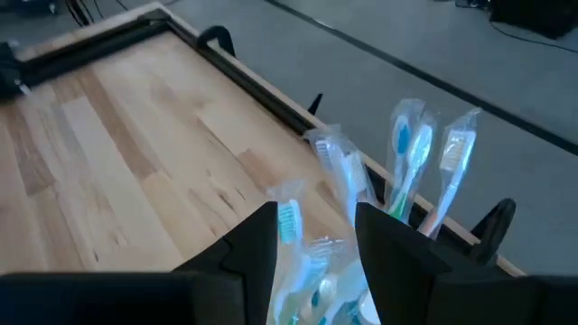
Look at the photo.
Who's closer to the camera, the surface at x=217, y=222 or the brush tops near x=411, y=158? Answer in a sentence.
The brush tops near x=411, y=158.
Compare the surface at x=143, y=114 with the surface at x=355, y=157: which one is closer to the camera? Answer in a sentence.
It's the surface at x=355, y=157.
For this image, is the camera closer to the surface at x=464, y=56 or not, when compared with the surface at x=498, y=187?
no
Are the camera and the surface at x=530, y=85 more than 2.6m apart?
no
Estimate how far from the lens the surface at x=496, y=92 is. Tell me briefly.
About 1.709m.
